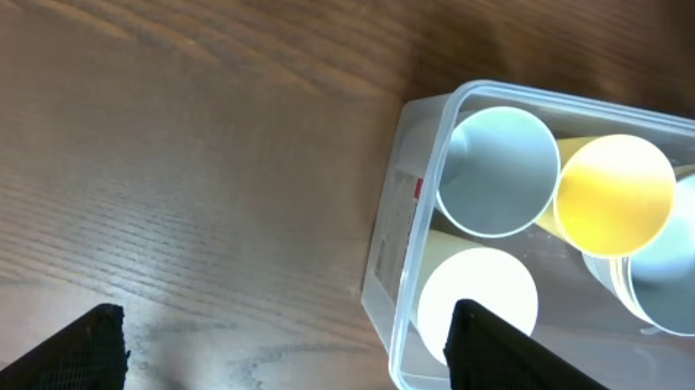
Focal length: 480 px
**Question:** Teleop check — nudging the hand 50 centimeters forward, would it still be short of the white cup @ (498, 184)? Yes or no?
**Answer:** No

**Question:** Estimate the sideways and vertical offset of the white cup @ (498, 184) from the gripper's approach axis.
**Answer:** Right: 14.8 centimeters, down: 8.2 centimeters

